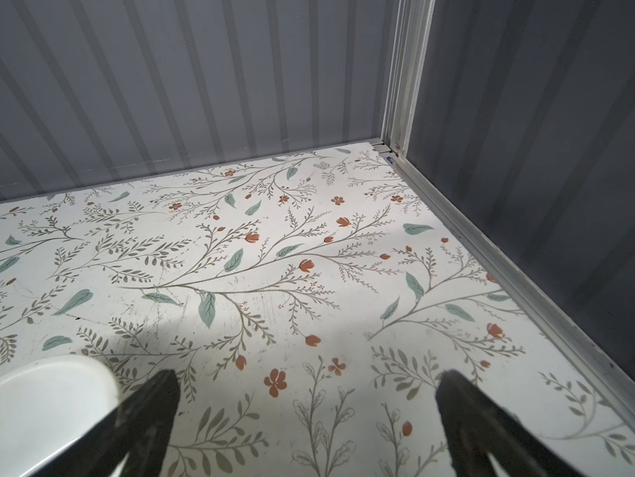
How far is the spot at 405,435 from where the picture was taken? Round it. approx. 17 cm
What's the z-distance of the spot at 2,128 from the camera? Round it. approx. 35 cm
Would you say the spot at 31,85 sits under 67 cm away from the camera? yep
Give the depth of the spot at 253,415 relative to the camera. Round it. approx. 18 cm
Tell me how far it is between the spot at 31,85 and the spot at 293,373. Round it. approx. 46 cm
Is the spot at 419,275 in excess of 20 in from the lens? nope
